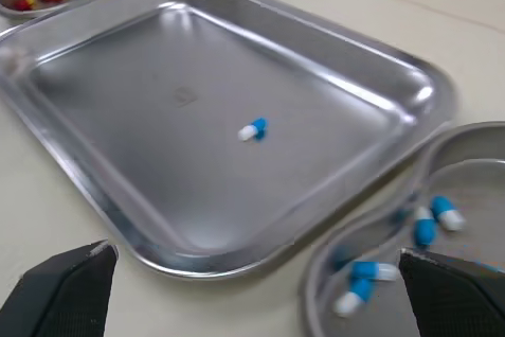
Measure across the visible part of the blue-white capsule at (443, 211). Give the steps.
Real size ~ 1.9 cm
Opposite edges: (432, 199), (460, 228)
Size in pixels = sqrt((460 - 432)**2 + (228 - 199)**2) = 40 px
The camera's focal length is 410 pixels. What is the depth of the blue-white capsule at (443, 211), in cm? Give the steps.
Distance from the camera = focal length * real size / size in pixels = 410 * 1.9 / 40 = 19.5 cm
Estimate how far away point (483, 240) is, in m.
0.191
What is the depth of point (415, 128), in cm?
21.1
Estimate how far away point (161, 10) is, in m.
0.382
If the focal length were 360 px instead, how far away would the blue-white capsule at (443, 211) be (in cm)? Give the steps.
Distance from the camera = focal length * real size / size in pixels = 360 * 1.9 / 40 = 17.1 cm
